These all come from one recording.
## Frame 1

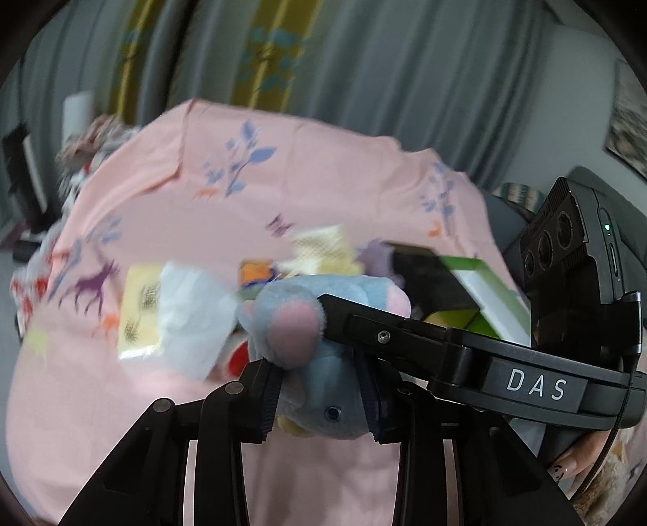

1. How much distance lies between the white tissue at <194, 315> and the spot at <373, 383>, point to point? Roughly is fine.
19 centimeters or so.
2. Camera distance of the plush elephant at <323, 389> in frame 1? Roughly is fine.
Looks like 10 centimeters.
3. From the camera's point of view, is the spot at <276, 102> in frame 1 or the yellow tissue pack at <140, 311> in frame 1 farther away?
My answer is the spot at <276, 102> in frame 1.
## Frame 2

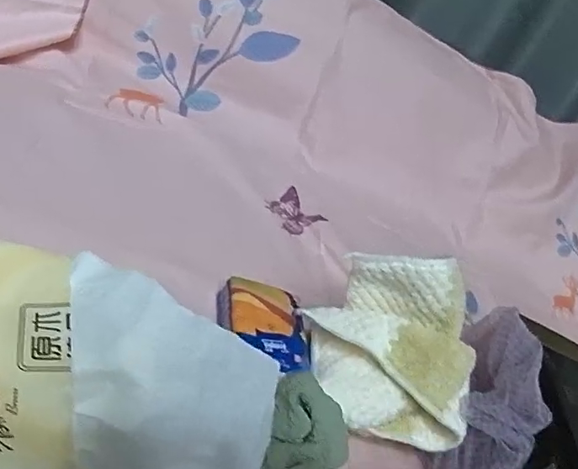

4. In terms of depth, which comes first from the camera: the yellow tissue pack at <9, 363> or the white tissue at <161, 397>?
The yellow tissue pack is nearer the lens.
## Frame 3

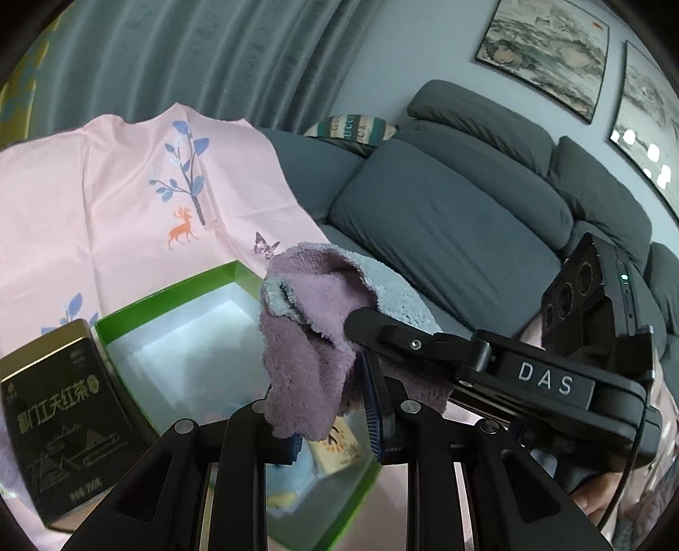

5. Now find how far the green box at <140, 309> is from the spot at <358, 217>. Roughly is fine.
60 centimeters
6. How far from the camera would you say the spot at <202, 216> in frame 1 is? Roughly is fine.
43 centimeters from the camera.
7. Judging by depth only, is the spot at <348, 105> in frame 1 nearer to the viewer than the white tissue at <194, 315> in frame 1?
no
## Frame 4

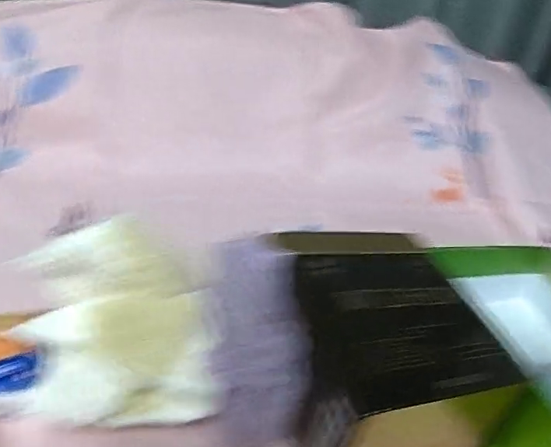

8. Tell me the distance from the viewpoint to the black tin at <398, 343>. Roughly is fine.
23 centimeters, roughly.
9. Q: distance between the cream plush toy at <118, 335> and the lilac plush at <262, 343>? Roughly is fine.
Roughly 8 centimeters.
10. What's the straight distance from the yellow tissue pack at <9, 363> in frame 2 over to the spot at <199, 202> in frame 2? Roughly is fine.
Close to 25 centimeters.
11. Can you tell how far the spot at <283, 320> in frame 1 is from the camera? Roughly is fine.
About 9 centimeters.
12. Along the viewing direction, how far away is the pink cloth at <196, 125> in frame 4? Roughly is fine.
The depth is 55 centimeters.
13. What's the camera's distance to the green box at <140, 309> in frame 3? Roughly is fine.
The camera is 21 centimeters from the green box at <140, 309> in frame 3.
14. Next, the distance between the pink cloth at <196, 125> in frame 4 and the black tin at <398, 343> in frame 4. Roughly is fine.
They're about 39 centimeters apart.
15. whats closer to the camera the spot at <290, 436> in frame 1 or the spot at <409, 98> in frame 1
Pretty sure it's the spot at <290, 436> in frame 1.
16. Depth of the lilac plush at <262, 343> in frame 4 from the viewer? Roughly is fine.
The depth is 21 centimeters.
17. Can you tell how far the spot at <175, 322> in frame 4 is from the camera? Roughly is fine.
Depth: 24 centimeters.
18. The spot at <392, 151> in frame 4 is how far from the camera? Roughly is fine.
Roughly 61 centimeters from the viewpoint.
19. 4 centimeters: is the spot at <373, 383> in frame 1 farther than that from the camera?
yes
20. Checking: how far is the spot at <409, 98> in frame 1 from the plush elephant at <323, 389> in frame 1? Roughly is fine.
roughly 122 centimeters
